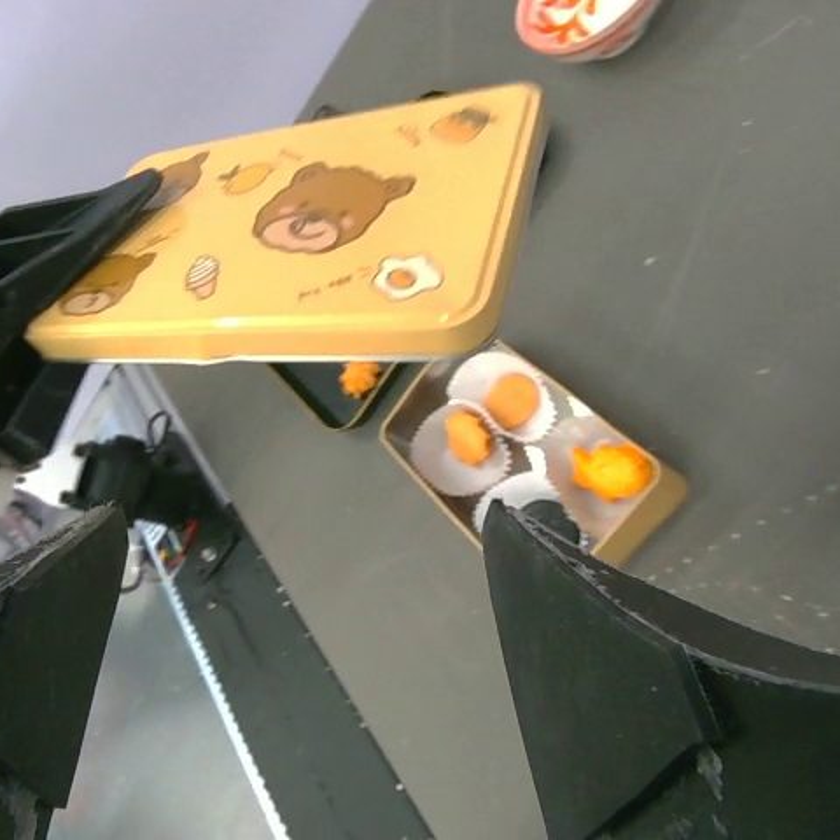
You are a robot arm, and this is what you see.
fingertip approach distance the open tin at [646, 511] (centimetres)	13.9
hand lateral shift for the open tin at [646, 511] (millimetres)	right 196
